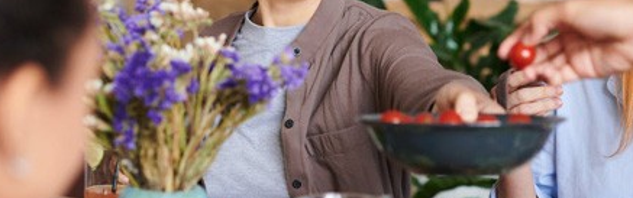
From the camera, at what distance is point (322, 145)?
237 centimetres

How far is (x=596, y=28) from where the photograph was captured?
61.3 inches

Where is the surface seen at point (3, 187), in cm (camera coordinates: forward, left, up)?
(103, 25, -7)

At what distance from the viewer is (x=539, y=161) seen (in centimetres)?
237

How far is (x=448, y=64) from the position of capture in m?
3.73

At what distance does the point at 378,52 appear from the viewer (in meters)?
2.36

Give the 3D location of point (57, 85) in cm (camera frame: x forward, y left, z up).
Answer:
(103, 20, 1)

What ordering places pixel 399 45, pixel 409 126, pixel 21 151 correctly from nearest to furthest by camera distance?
pixel 21 151 < pixel 409 126 < pixel 399 45

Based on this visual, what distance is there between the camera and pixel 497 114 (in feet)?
5.37

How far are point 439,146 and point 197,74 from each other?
0.34m

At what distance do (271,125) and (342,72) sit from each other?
0.55 feet

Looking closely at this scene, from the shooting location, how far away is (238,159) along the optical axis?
2436 mm

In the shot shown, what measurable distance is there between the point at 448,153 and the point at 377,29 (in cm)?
100

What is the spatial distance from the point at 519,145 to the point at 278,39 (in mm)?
1133

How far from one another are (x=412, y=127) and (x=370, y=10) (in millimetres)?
1085

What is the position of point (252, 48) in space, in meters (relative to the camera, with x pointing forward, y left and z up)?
(2.55, 0.12, 0.10)

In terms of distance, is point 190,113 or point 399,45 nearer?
point 190,113

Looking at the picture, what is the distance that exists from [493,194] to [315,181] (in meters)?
0.33

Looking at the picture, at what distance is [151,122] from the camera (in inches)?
63.2

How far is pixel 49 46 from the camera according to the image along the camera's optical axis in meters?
1.01

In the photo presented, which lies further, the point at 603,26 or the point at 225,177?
the point at 225,177

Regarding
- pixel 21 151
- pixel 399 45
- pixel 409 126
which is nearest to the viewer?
pixel 21 151

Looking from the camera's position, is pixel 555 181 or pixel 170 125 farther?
pixel 555 181
